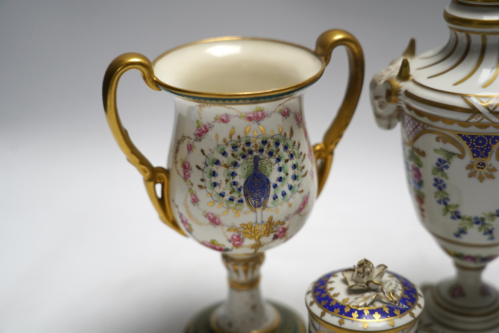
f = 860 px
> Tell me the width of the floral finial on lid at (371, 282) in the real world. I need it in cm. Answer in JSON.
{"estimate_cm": 2.4}
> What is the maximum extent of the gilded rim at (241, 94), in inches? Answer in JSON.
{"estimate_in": 3.1}
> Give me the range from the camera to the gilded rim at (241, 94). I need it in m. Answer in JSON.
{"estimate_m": 0.398}
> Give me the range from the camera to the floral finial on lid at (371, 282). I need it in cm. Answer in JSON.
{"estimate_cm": 42.0}
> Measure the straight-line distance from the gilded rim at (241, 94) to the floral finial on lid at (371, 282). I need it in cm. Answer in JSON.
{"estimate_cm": 11.3}
